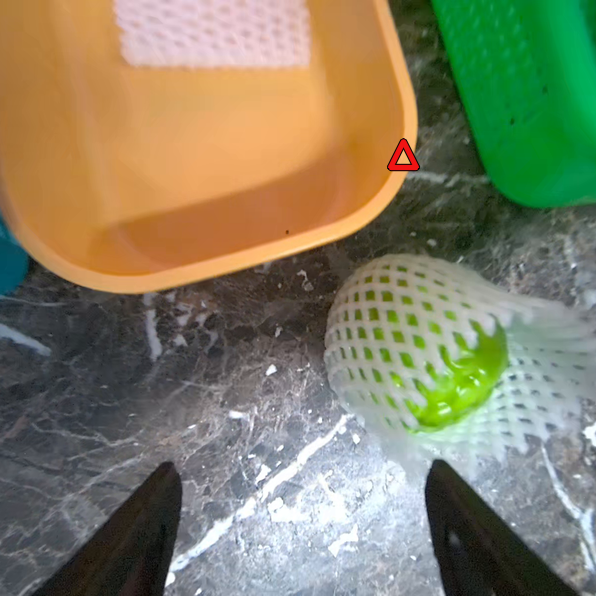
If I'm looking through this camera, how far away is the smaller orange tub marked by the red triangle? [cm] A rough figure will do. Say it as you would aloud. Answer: thirteen centimetres
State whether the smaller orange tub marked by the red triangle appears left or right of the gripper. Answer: right
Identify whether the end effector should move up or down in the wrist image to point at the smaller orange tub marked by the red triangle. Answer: up
